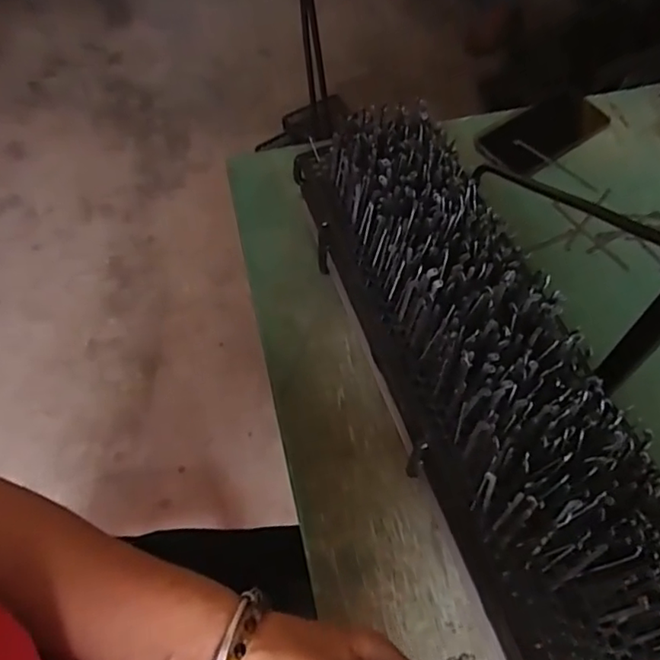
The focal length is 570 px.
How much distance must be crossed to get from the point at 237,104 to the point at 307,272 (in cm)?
132.7

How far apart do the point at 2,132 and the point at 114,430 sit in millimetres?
983

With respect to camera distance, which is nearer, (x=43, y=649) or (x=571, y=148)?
(x=43, y=649)

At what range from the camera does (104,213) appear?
1.405 meters

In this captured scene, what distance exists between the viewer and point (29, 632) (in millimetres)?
297

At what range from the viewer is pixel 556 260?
1.949ft

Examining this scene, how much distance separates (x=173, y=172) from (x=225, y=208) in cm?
16.1

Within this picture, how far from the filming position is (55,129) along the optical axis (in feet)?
5.129

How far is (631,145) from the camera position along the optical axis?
662mm

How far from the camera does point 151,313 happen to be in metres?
1.214

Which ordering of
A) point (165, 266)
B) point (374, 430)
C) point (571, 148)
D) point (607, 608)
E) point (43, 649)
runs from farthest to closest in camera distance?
point (165, 266) > point (571, 148) > point (374, 430) > point (607, 608) > point (43, 649)

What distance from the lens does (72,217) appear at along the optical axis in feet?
4.809

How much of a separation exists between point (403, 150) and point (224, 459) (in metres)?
0.784

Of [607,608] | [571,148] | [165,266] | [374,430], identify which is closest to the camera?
[607,608]

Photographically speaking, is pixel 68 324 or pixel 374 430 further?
pixel 68 324

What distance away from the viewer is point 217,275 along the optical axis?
1296 millimetres

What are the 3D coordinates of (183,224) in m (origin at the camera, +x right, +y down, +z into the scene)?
(-0.354, -0.259, 1.408)

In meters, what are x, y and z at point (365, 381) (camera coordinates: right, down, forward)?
(0.032, 0.045, 0.515)

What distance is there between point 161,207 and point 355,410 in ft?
3.559

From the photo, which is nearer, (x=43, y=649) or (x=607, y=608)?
(x=43, y=649)

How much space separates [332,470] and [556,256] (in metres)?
0.326

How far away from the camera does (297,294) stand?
559mm

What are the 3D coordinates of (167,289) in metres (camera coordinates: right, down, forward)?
(-0.359, -0.093, 1.290)
